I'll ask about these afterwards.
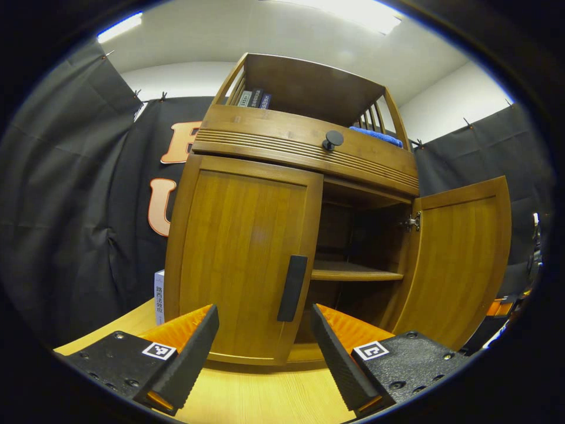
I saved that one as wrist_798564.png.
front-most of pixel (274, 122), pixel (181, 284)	Pixel (181, 284).
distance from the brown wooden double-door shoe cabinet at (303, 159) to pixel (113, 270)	110.2 cm.
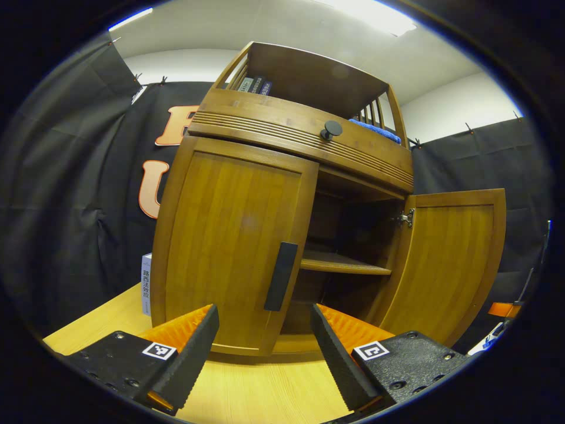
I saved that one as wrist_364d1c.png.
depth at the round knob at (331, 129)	30.5 cm.
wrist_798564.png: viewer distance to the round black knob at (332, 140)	31.6 cm.
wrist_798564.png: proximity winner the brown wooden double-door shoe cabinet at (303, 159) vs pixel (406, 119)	The brown wooden double-door shoe cabinet at (303, 159).
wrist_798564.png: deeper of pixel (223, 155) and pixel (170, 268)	Pixel (223, 155).
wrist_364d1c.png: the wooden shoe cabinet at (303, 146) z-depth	31.4 cm.
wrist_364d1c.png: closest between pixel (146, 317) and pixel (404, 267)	Pixel (404, 267).
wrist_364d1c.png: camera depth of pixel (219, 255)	28.8 cm.
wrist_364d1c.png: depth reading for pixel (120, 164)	68.7 cm.
